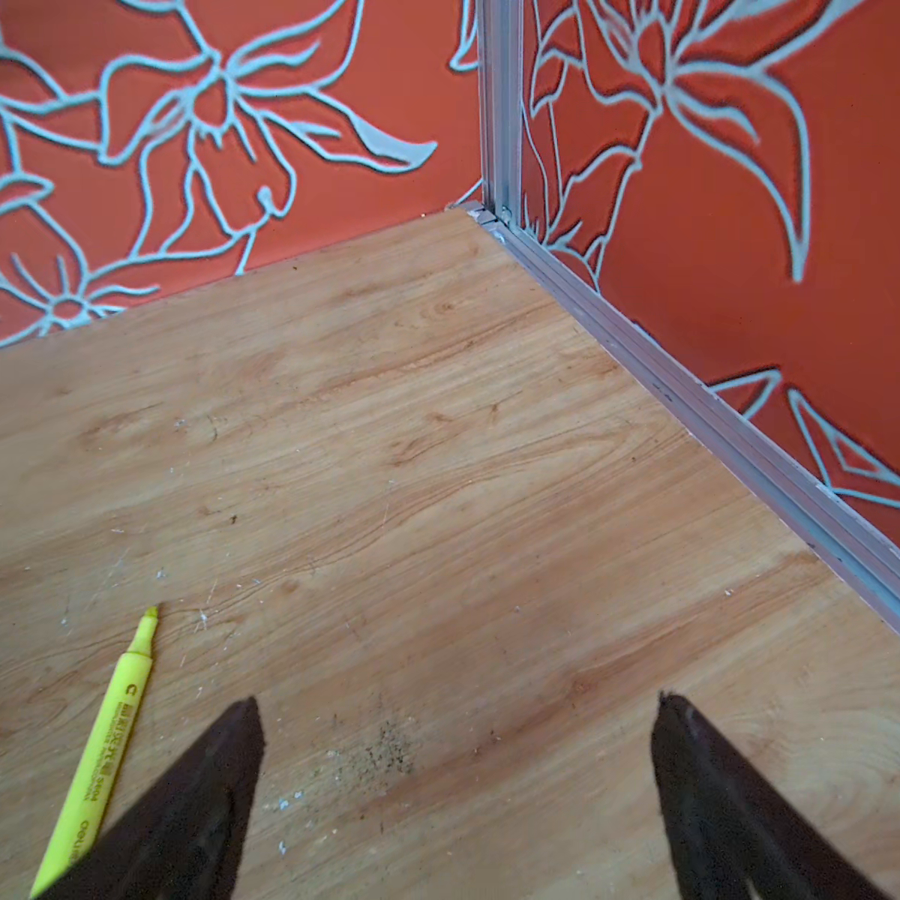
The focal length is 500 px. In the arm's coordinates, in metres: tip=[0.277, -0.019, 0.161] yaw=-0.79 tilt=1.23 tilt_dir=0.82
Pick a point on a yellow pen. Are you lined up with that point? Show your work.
Yellow pen: at (78, 826)
Going straight down, the gripper lands at: (498, 841)
Offset right in the image ≈ -0.170 m
Offset up in the image ≈ 0.006 m
Image right, in the arm's axes = (cos(yaw), sin(yaw)) = (cos(-0.79), sin(-0.79)) = (0.704, -0.710)
Image up, in the arm's axes = (-sin(yaw), cos(yaw)) = (0.710, 0.704)
Move = offset right · image right + offset up · image up = -0.170 · (0.704, -0.710) + 0.006 · (0.710, 0.704) = (-0.115, 0.125) m
New position = tip + move = (0.277, -0.019) + (-0.115, 0.125) = (0.162, 0.106) m
Length of the move = √((-0.115)² + 0.125²) = 0.170 m
Lined up (within 0.02 m)? 0.170 ≥ 0.02, so no
